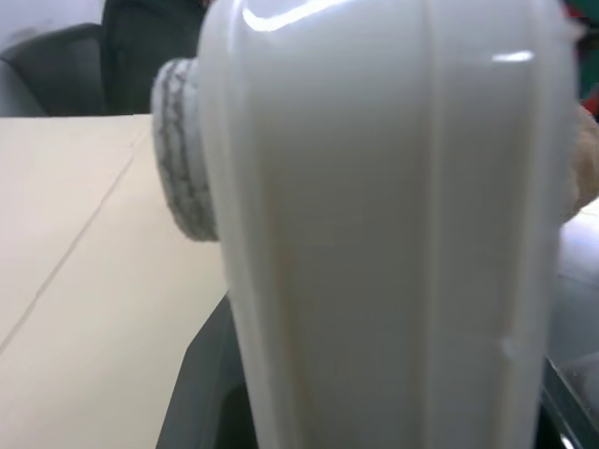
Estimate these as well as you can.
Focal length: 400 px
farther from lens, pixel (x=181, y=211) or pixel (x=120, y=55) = Pixel (x=120, y=55).
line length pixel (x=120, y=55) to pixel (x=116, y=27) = 5 centimeters.
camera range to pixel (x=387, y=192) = 5 centimeters.
